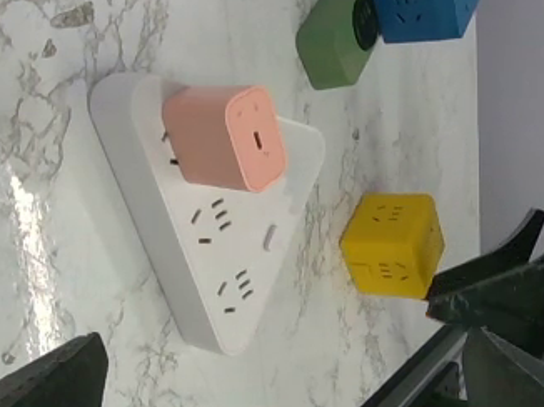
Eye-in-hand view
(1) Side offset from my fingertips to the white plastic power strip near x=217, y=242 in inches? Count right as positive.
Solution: -1.3
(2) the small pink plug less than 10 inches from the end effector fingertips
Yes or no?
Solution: yes
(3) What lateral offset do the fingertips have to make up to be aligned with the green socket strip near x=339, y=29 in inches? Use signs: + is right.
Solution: +1.4
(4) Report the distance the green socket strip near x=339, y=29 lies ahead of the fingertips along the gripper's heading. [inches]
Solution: 12.3
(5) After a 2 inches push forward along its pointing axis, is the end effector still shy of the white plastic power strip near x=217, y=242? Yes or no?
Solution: yes
